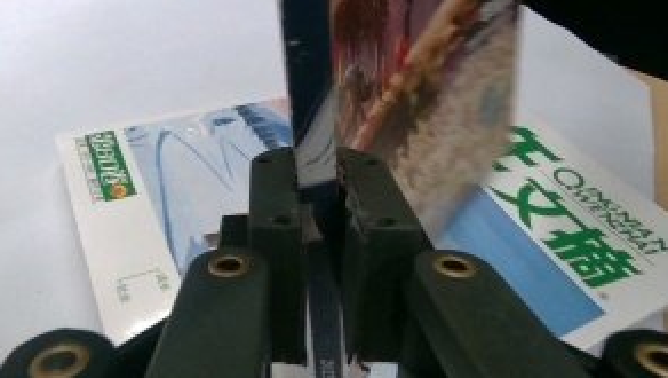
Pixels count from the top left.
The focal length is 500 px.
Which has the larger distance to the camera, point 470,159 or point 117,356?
point 470,159

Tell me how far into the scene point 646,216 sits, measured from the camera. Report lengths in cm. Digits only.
26.3

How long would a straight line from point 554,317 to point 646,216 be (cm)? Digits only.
8.9

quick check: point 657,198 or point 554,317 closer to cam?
point 554,317

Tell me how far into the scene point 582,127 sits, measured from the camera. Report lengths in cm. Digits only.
34.4

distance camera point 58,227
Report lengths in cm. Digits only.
21.2

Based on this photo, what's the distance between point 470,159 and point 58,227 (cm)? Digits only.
19.4

